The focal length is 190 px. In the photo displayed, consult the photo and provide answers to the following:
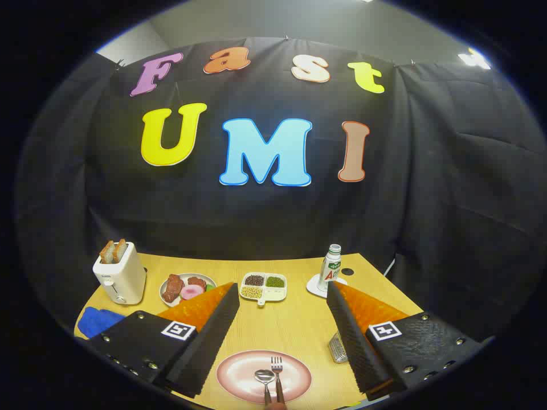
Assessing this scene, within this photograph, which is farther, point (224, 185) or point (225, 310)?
point (224, 185)

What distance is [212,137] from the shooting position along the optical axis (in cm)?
63.4

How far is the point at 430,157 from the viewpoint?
0.645 meters

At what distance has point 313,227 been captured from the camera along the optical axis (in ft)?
2.611

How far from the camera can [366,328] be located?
0.218 ft

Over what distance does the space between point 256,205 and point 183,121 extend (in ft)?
1.613

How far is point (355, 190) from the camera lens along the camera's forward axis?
789 mm

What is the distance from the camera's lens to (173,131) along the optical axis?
0.597 m

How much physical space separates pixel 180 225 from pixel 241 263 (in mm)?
312

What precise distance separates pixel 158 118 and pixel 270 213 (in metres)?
0.663

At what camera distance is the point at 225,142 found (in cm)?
64.6

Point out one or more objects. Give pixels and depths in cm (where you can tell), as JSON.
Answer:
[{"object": "pink plate", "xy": [237, 373]}, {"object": "table", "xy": [288, 325], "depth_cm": 40.6}, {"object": "bottle", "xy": [329, 267], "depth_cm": 55.3}, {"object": "blue cloth", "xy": [96, 321]}, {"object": "wire cutlery holder", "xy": [338, 347]}, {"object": "white toaster", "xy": [119, 275]}]

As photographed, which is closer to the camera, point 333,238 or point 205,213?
point 205,213

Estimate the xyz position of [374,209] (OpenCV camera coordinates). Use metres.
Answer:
(0.496, 0.024, 0.830)

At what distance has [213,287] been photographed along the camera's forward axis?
52.7cm

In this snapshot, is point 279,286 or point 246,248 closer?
point 279,286

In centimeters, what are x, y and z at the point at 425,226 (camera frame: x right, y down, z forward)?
(72.7, 11.3, 67.6)

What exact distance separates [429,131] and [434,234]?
597 mm
